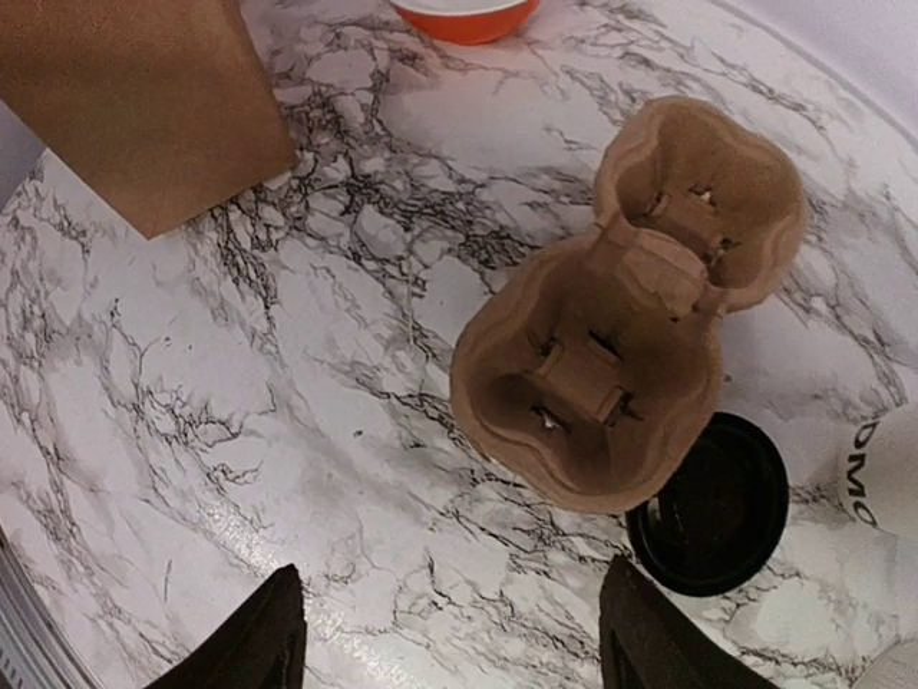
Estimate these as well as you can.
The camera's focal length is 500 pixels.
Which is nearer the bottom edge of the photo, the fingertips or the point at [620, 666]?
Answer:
The point at [620, 666].
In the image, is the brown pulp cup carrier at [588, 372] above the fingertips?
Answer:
Yes.
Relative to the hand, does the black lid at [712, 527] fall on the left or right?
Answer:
Right.
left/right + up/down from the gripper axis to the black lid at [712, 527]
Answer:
Right: 0.136 m, down: 0.095 m.
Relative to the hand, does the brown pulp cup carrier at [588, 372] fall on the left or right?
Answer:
Right.
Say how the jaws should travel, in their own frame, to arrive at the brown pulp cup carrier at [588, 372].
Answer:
Right: 0.069 m, down: 0.029 m, forward: 0.142 m.
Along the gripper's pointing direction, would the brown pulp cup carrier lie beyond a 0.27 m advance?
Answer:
No.
